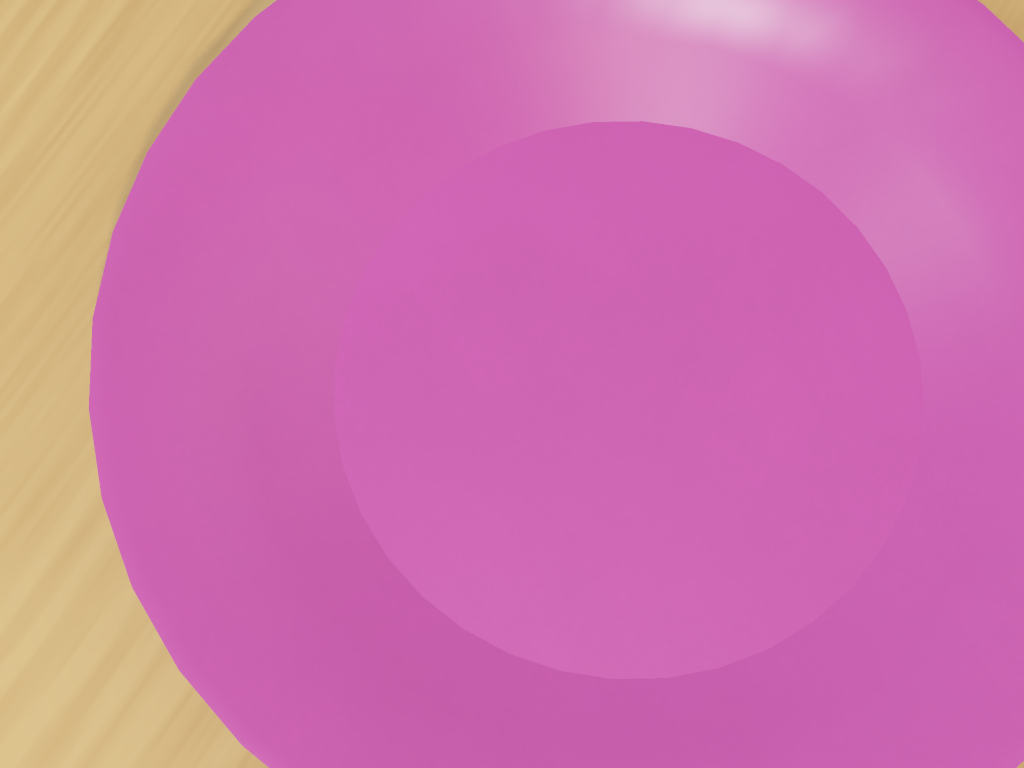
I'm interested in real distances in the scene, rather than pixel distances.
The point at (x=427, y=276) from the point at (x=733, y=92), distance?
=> Approx. 6.5 cm.
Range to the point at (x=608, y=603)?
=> Approx. 37.0 cm.
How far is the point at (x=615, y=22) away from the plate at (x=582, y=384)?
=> Approx. 6.7 cm.
